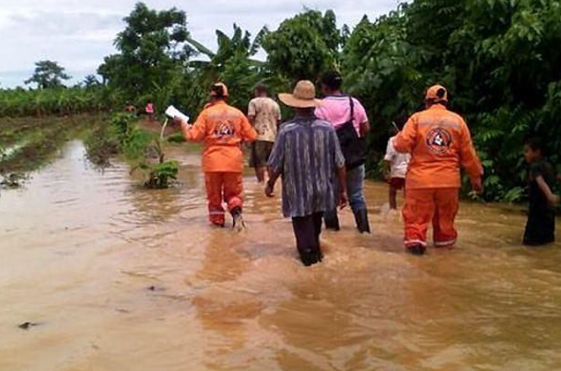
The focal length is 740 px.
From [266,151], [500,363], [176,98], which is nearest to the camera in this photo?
[500,363]

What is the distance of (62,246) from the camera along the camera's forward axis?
797 cm

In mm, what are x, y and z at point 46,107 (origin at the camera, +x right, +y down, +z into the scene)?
(-17212, -5759, 55030)

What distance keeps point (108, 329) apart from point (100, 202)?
675 centimetres

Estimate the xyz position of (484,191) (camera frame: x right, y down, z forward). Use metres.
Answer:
(3.05, 0.10, 11.02)

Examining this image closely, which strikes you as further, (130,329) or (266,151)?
(266,151)

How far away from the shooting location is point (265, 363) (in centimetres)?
436

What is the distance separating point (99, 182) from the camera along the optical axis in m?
14.4

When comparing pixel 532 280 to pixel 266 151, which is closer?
pixel 532 280

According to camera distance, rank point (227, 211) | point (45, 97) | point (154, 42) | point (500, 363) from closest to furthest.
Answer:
point (500, 363)
point (227, 211)
point (154, 42)
point (45, 97)

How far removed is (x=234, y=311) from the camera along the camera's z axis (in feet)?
17.7

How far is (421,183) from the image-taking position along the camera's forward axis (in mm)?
6926

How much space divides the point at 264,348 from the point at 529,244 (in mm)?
3978

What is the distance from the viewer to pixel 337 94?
24.0ft

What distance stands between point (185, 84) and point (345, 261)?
2544cm

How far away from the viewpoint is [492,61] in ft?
37.6

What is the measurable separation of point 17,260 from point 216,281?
226 centimetres

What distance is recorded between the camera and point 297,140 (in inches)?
252

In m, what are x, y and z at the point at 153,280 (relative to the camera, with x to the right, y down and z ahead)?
(-1.09, 0.81, 6.37)

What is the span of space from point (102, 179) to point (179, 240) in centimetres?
743

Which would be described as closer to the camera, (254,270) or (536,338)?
(536,338)

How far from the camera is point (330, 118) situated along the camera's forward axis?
732 centimetres

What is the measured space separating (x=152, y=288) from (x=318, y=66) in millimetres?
13157
